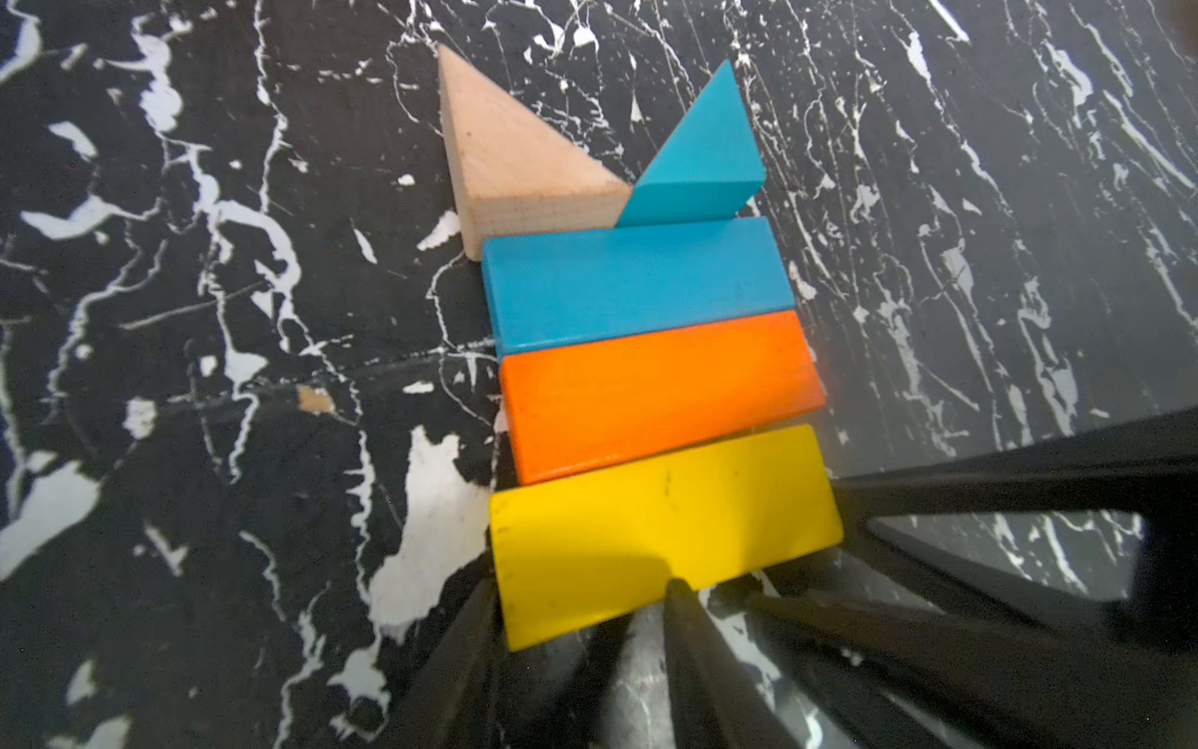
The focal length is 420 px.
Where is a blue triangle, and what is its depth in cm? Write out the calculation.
Location: (705, 175)
Opposite edges: (667, 139), (750, 197)
Span in the image = √((750 − 667)² + (197 − 139)²) = 101 px
Actual span ≈ 2.3 cm
Depth = focal length × actual span ÷ span in the image = 420 × 2.3 ÷ 101 = 9.6 cm
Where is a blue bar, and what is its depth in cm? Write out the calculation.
Location: (576, 287)
Opposite edges: (628, 228), (646, 332)
Span in the image = √((646 − 628)² + (332 − 228)²) = 106 px
Actual span ≈ 2.4 cm
Depth = focal length × actual span ÷ span in the image = 420 × 2.4 ÷ 106 = 9.5 cm
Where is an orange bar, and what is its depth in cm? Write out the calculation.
Location: (613, 401)
Opposite edges: (652, 333), (673, 448)
Span in the image = √((673 − 652)² + (448 − 333)²) = 117 px
Actual span ≈ 2.5 cm
Depth = focal length × actual span ÷ span in the image = 420 × 2.5 ÷ 117 = 9.0 cm
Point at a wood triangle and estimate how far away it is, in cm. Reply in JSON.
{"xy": [530, 185], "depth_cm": 8.4}
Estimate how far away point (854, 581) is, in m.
0.124
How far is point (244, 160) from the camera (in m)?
0.110
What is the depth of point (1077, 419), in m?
0.169
